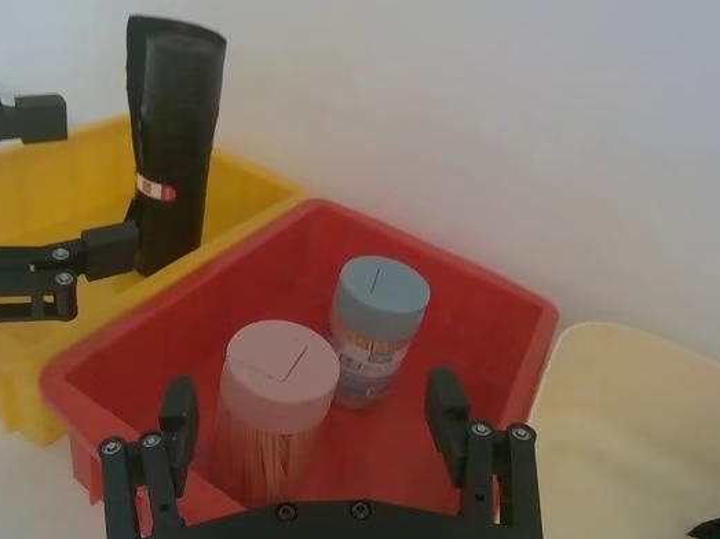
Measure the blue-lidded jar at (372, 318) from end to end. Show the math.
True span ≈ 8.9 cm
Opposite edges: (342, 405), (394, 260)
Span in pixels = √((394 − 342)² + (405 − 260)²) = 154 px
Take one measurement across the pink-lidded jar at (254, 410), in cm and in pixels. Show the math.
True span ≈ 4.3 cm
Opposite edges: (219, 402), (318, 426)
Span in pixels = √((318 − 219)² + (426 − 402)²) = 102 px
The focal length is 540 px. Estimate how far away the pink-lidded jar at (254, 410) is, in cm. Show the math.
Depth = focal length × true span / span in pixels = 540 × 4.3 / 102 = 22.8 cm
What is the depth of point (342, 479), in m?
0.285
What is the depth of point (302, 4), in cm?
37.2
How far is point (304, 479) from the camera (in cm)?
28.1
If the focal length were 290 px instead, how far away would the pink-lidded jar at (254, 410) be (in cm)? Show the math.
Depth = focal length × true span / span in pixels = 290 × 4.3 / 102 = 12.2 cm
